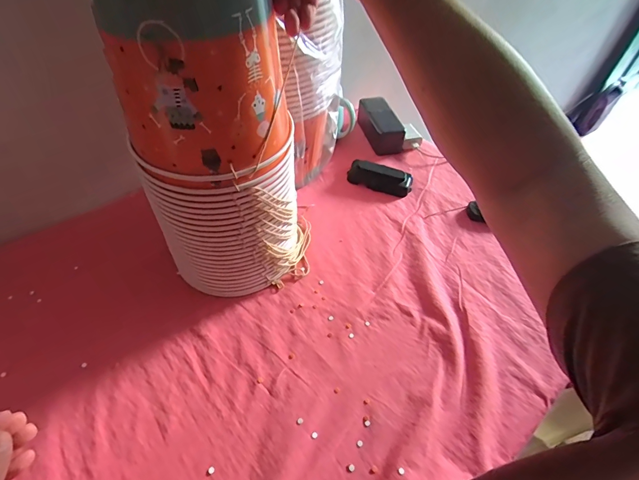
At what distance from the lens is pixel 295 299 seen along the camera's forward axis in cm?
45.2

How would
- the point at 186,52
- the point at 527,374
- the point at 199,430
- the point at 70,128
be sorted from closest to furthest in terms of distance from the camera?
the point at 186,52, the point at 199,430, the point at 527,374, the point at 70,128

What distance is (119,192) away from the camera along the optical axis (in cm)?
49.6

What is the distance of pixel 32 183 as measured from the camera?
17.39 inches

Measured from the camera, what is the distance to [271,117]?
0.305m

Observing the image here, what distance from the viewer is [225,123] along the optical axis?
0.911 ft

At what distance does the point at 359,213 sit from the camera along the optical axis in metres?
0.556

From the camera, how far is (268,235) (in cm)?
38.6

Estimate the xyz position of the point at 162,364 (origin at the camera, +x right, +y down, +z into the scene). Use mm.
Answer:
(-174, 137, 391)

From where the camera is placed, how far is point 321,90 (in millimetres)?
477

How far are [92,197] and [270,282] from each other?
0.271 meters

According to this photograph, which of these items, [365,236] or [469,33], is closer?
[469,33]

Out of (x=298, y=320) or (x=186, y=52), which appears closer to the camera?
(x=186, y=52)

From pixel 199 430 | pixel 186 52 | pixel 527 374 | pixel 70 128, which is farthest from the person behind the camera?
pixel 70 128

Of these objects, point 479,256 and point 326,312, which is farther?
point 479,256

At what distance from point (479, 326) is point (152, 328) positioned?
0.401 meters

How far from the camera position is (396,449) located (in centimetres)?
34.7

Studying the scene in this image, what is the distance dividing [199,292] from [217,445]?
7.22 inches

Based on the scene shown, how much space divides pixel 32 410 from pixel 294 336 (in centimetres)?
27.4

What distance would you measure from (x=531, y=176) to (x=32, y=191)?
547 millimetres

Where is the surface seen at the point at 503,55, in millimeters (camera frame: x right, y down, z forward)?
(125, -126, 241)

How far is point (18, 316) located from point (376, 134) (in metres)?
0.601

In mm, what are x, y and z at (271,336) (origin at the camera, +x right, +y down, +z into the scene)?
(-56, 114, 419)
